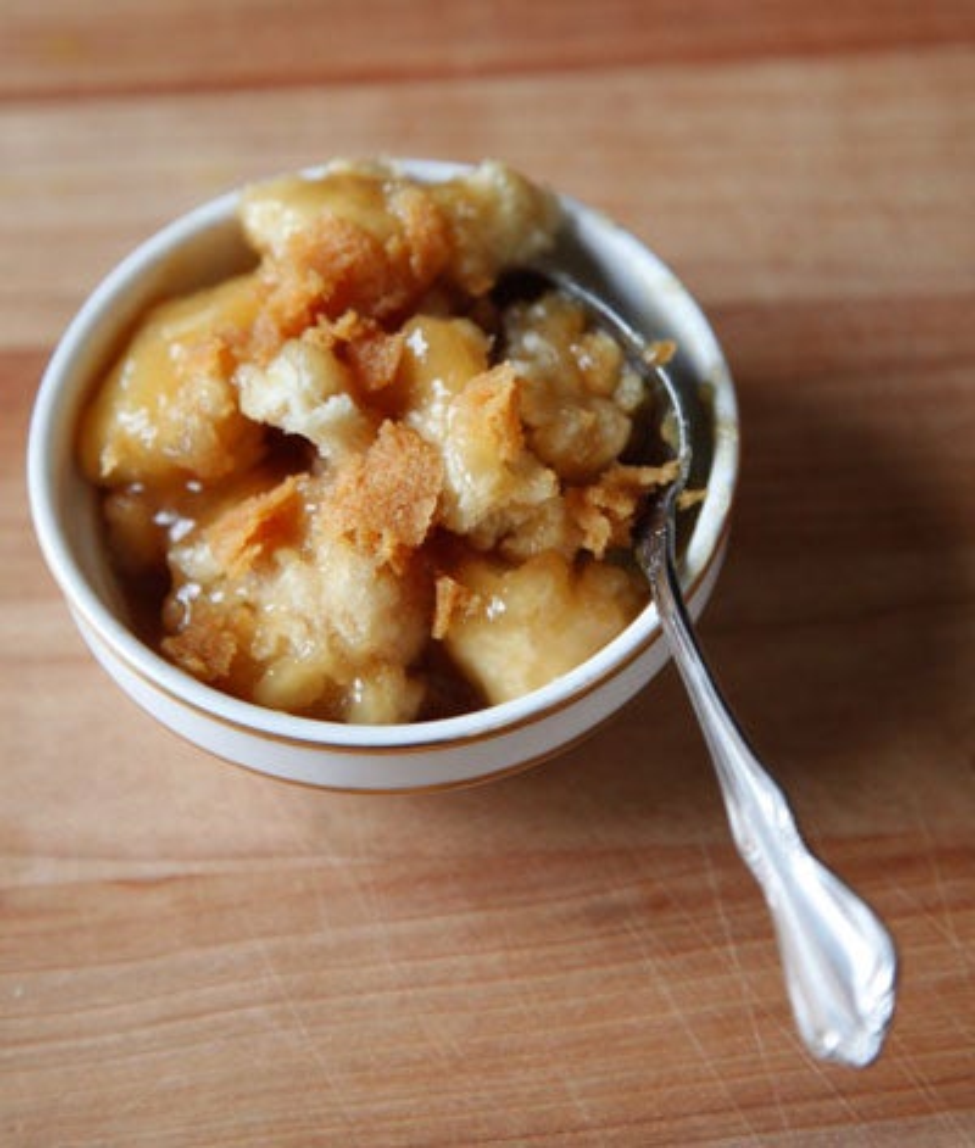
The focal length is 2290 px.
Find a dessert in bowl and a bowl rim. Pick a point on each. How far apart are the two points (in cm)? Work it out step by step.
Dessert in bowl: pixel (371, 474), depth ≈ 33.3 cm
Bowl rim: pixel (276, 720), depth ≈ 32.5 cm
Gap in the image plane ≈ 3.8 cm
Depth gap = 33.3 - 32.5 = 0.8 cm
Straight-line distance = √(gap in the image plane² + depth gap²) = √(3.8² + 0.8²) = 3.9 cm
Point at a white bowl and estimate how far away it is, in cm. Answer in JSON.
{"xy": [342, 742], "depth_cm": 32.3}
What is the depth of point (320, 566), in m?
0.334
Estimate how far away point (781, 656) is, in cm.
38.2
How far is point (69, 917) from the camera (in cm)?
35.4
